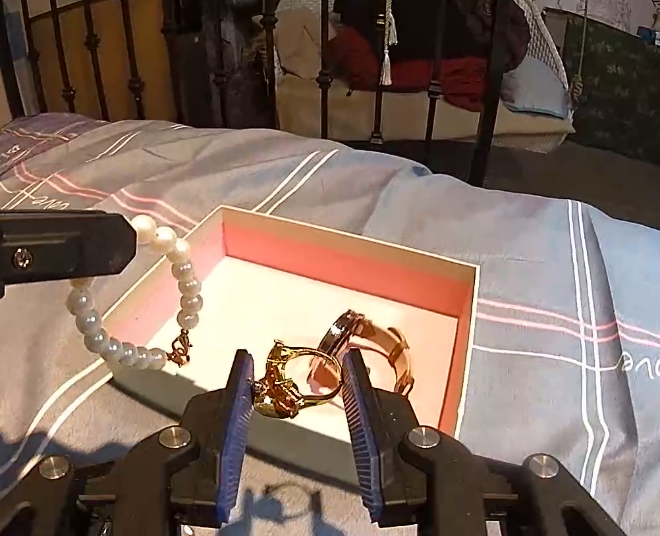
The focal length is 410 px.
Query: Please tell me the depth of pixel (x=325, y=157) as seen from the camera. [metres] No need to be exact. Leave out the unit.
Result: 0.44
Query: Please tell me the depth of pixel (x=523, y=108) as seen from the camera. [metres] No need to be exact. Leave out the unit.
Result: 1.14
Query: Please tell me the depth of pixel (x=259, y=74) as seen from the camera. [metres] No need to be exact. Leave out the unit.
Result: 1.24
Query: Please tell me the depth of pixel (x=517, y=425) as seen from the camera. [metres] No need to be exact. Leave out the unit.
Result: 0.21
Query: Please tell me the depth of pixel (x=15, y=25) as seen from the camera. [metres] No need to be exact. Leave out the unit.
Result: 0.73
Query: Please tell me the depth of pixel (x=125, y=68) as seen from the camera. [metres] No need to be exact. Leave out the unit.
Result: 0.78
